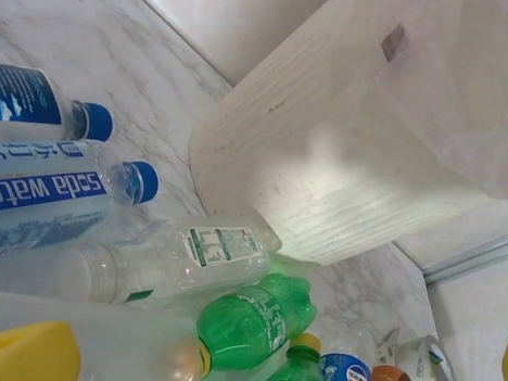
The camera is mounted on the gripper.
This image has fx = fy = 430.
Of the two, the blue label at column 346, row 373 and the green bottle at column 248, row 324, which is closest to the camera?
green bottle
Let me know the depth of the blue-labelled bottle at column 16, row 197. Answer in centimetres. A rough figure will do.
22
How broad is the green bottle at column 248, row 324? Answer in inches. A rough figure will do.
2
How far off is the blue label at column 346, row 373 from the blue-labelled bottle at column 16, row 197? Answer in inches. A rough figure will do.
12
